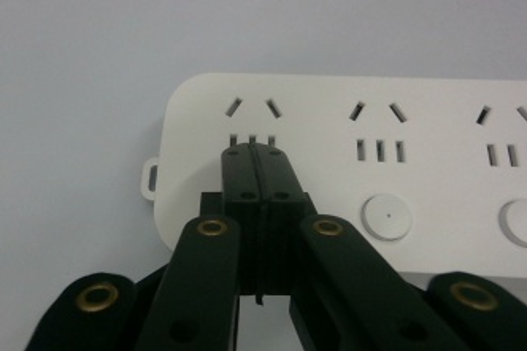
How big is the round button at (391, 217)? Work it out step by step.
Physical size ≈ 1.5 cm
Edge pixels: (362, 217), (410, 217)
Size in pixels = 410 − 362 = 48 px
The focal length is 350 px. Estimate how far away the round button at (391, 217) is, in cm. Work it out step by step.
Distance = focal length × physical size / size in pixels = 350 × 1.5 / 48 = 10.9 cm
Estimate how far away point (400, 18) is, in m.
0.17
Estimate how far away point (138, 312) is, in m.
0.06
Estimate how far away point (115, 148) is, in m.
0.15
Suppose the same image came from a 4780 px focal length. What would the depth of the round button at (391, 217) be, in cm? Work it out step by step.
Distance = focal length × physical size / size in pixels = 4780 × 1.5 / 48 = 149.4 cm
